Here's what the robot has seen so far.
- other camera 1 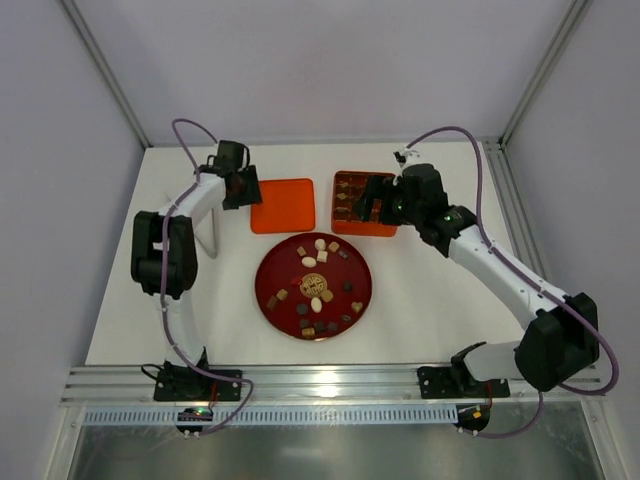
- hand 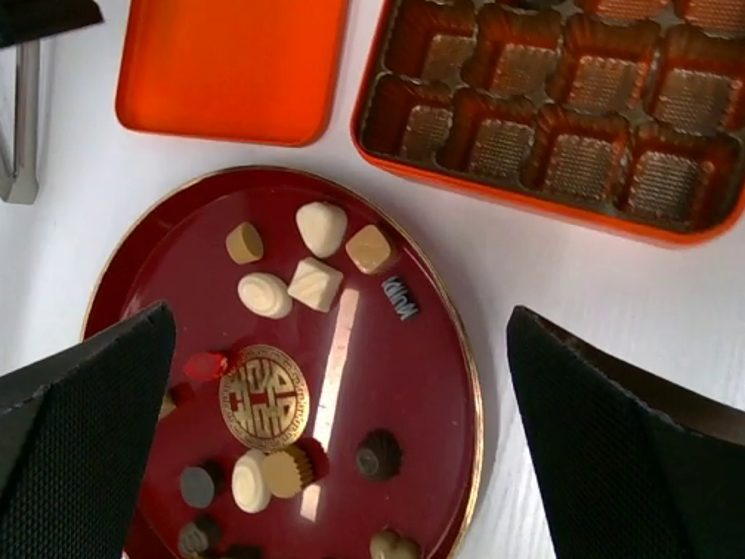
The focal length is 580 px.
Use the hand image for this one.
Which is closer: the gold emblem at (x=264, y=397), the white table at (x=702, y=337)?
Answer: the white table
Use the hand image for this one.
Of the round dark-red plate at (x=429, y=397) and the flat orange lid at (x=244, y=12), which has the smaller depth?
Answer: the round dark-red plate
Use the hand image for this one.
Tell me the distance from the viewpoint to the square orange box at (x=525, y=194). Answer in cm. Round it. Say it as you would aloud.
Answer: twenty-six centimetres
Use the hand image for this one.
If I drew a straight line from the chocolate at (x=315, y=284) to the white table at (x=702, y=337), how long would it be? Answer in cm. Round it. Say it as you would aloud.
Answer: twenty-one centimetres
